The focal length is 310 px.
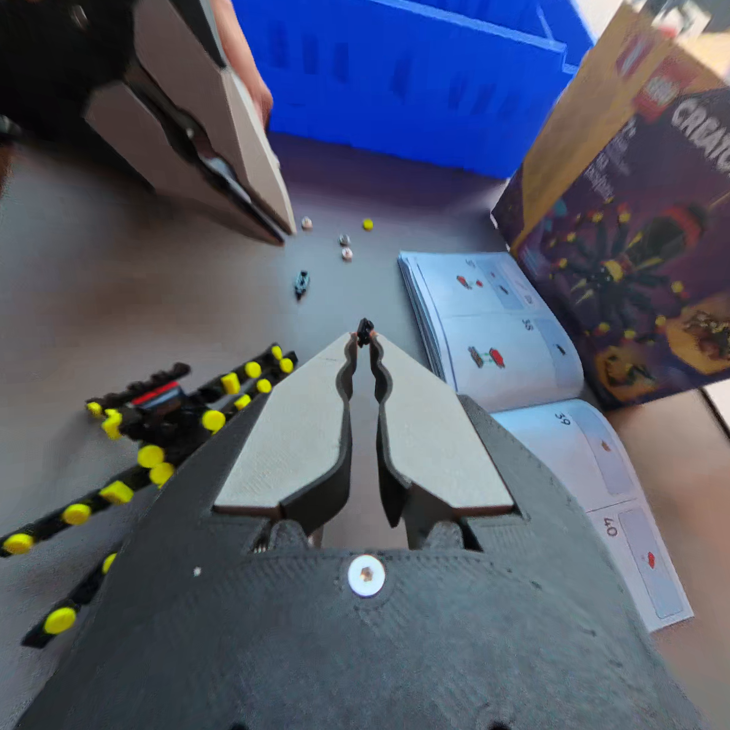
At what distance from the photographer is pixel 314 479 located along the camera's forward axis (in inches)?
2.72

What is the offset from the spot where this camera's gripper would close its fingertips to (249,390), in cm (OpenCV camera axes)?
(-5.9, 2.7, 0.5)

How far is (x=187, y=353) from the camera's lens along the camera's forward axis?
0.187 meters

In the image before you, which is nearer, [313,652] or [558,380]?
[313,652]

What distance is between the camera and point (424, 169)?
301 millimetres

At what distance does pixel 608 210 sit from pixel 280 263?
21.6 centimetres

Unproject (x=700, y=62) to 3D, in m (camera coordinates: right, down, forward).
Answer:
(0.153, -0.138, 0.140)

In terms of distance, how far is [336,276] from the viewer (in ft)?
0.754

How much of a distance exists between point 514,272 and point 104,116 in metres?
0.270

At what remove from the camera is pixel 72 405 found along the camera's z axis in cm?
16.4

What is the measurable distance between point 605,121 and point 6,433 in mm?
370

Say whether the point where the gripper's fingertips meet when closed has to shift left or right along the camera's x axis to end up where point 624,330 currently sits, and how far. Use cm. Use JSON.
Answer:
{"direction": "right", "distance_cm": 16.4}

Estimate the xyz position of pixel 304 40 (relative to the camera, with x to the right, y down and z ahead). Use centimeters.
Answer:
(-4.3, -22.9, 21.7)

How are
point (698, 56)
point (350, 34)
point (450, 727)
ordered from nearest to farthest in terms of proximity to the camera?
point (450, 727) < point (698, 56) < point (350, 34)

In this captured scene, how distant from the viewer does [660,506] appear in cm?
19.8

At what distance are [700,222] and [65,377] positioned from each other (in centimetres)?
34.0

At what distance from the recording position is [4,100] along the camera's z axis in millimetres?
200

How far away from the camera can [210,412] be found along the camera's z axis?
5.06 inches

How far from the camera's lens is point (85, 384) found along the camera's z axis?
170 millimetres

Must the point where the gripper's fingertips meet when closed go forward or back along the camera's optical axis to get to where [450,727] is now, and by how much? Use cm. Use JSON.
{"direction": "back", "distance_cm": 11.6}

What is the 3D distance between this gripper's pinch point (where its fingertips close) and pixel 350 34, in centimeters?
22.3

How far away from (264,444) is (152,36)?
0.554 feet

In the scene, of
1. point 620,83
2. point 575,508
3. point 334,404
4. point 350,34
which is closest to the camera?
point 575,508

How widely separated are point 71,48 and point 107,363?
0.143 metres

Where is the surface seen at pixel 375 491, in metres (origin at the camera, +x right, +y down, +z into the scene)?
(0.006, 0.072, 0.173)

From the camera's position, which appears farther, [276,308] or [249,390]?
[276,308]

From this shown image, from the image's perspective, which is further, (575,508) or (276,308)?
(276,308)
